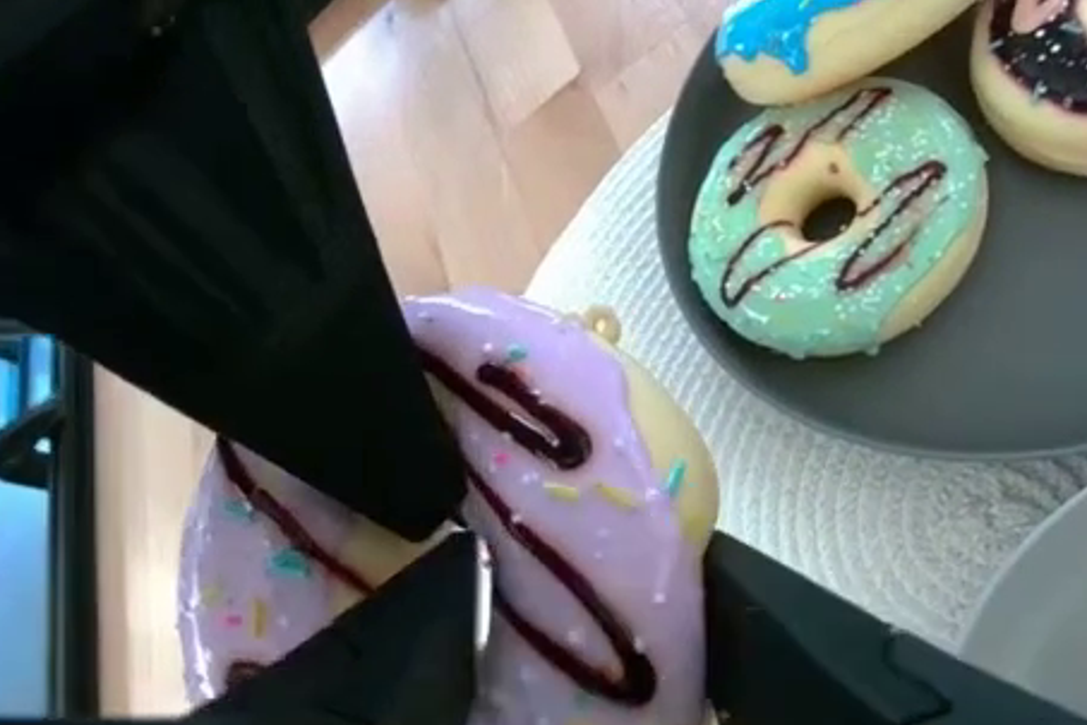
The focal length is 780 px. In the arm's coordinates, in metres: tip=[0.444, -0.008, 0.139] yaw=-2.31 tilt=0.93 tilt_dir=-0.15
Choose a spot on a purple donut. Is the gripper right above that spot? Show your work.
Purple donut: pixel (541, 565)
Spot straight below the gripper: (594, 565)
Error right in the image ≈ 0.001 m
Error up in the image ≈ -0.003 m
Image right, in the arm's axes = (cos(yaw), sin(yaw)) = (cos(-2.31), sin(-2.31)) = (-0.674, -0.739)
Image up, in the arm's axes = (-sin(yaw), cos(yaw)) = (0.739, -0.674)
Move = error right * image right + error up * image up = 0.001 * (-0.674, -0.739) + (-0.003) * (0.739, -0.674) = (-0.003, 0.001) m
New position = tip + move = (0.444, -0.008) + (-0.003, 0.001) = (0.441, -0.007) m
Length of the move = sqrt((-0.003)^2 + 0.001^2) = 0.003 m
Lined up (within 0.02 m)? 0.003 < 0.02, so yes
